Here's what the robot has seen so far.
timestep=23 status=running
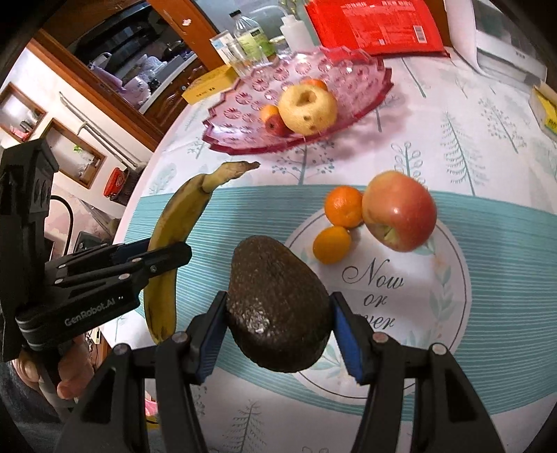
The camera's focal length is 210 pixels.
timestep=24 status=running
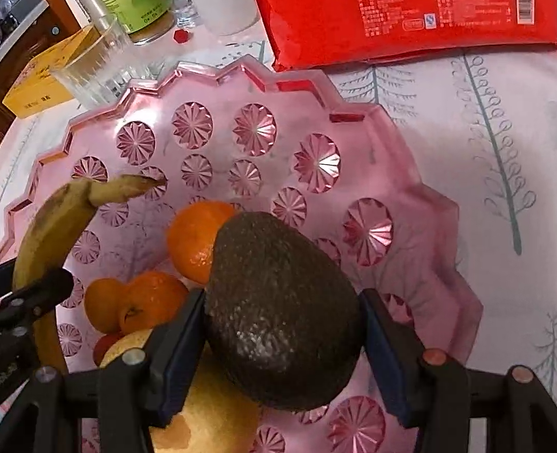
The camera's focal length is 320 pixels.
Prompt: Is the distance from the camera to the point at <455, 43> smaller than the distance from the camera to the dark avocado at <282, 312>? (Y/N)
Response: N

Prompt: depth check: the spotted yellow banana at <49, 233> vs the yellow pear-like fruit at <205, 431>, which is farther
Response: Probably the spotted yellow banana.

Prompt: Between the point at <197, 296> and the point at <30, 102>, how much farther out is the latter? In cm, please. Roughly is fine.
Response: The gap is 22 centimeters.

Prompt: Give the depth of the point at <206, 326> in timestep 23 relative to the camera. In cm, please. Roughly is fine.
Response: About 8 centimeters.

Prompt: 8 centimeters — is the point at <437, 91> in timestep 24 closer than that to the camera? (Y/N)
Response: N

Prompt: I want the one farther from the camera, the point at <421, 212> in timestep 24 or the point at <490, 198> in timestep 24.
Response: The more distant is the point at <490, 198> in timestep 24.

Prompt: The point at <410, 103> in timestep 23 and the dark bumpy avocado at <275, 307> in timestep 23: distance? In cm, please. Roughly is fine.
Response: My estimate is 33 centimeters.

